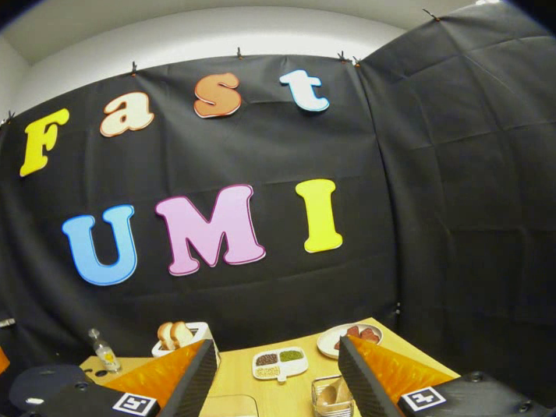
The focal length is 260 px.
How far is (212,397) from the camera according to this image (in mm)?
444

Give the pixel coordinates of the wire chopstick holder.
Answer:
(331, 404)

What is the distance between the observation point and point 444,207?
2.780 ft

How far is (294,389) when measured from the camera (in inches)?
18.12

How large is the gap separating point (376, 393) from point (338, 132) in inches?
46.23

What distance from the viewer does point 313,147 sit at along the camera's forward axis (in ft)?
3.414

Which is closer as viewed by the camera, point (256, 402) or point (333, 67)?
point (256, 402)

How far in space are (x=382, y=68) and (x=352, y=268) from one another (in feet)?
3.788

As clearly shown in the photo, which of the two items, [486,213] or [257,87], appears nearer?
[486,213]

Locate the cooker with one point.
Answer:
[46, 384]

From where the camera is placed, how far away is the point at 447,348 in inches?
28.64

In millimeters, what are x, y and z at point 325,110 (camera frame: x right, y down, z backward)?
(225, -533, -1101)

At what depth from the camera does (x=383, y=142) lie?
1130 mm

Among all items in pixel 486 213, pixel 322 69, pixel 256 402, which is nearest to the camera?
pixel 256 402

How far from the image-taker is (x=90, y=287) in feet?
2.276

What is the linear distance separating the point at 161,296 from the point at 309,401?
0.627 metres

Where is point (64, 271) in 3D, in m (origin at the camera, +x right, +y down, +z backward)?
(-0.815, 0.247, -0.665)

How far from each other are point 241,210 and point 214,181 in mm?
153

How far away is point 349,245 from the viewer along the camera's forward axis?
3.322ft
